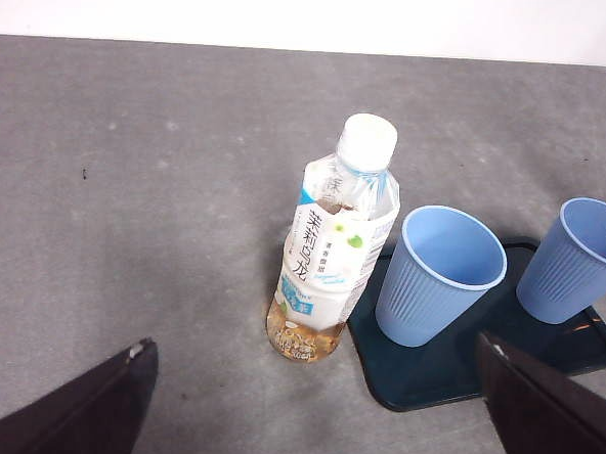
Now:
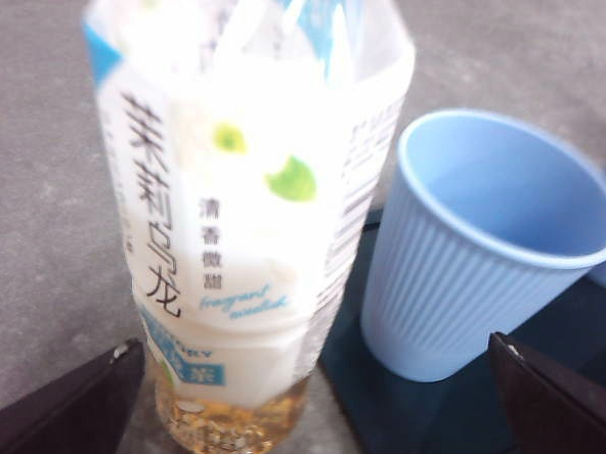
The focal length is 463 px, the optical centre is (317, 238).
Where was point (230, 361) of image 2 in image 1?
[317, 303]
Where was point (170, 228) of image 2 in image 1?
[312, 249]
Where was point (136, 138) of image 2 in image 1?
[310, 221]
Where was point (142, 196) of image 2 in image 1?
[304, 237]
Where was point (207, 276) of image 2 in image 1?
[319, 267]
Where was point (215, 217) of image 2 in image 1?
[328, 248]
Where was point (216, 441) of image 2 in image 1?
[296, 346]
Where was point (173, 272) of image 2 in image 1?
[307, 263]
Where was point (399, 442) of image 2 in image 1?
[384, 371]
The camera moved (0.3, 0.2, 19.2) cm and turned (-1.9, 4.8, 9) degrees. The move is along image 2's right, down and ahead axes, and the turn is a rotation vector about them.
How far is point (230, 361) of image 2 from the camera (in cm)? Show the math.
Match in image 1: (317, 303)
Lens distortion: small
Without the rotation = (317, 303) rotated by (1.9, -4.8, -9) degrees = (287, 290)
Shift in y = 290 − 361 = -71 px
Pixels from centre = 290 − 238 = 52 px
Depth = (focal length × move down − pixels from centre × move ahead) / shift = (463 × 0.2 − 52 × 19.2) / (-71) = (92.6 − 998.4) / (-71) = -905.8 / (-71) = 12.8 cm
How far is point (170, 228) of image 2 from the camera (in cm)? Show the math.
Match in image 1: (312, 249)
Lens distortion: small
Without the rotation = (312, 249) rotated by (1.9, -4.8, -9) degrees = (274, 237)
Shift in x = 274 − 170 = 104 px
Pixels from centre = 274 − 317 = -43 px
Depth = (focal length × move right − pixels from centre × move ahead) / shift = (463 × 0.3 − (-43) × 19.2) / 104 = (138.9 − (-825.6)) / 104 = 964.5 / 104 = 9.3 cm
